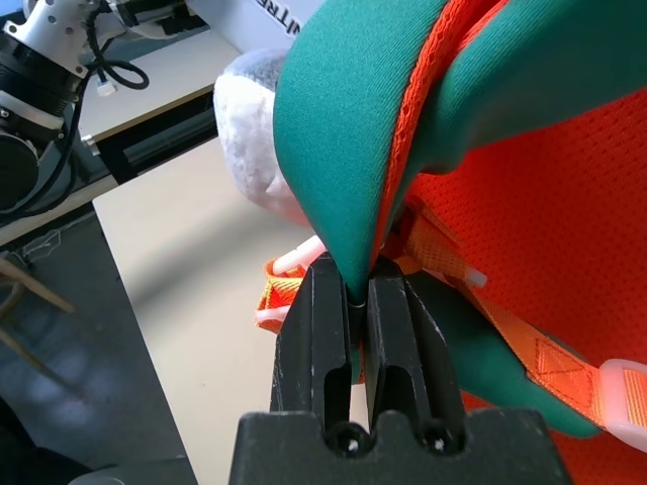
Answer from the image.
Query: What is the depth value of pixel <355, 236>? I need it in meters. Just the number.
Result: 0.098
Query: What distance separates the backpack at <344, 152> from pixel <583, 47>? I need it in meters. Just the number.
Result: 0.055
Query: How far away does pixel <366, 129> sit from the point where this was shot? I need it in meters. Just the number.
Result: 0.089
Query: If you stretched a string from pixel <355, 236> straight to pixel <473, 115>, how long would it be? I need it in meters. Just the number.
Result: 0.038
